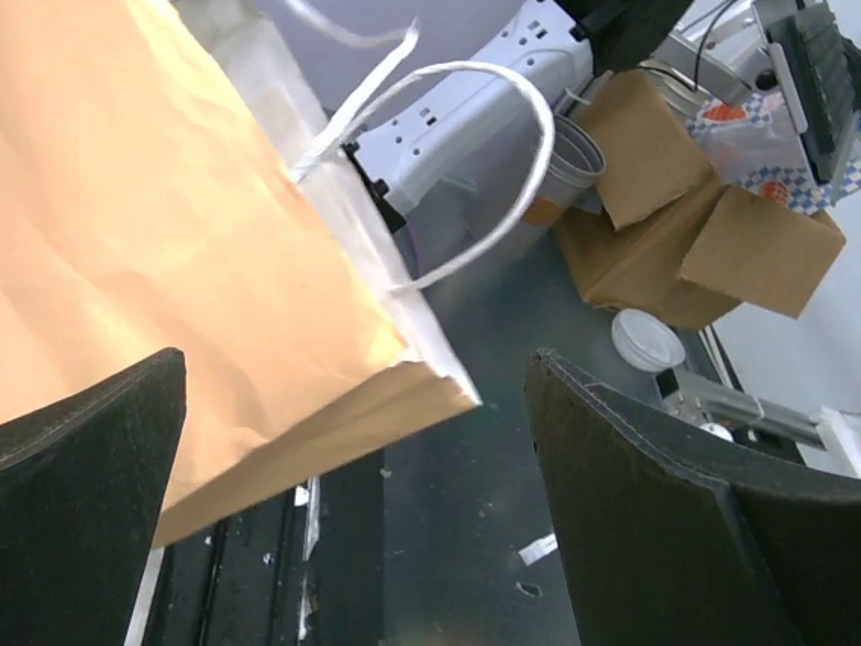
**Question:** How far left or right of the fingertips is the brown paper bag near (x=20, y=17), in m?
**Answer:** left 0.107

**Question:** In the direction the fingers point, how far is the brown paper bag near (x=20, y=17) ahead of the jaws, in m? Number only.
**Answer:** 0.104

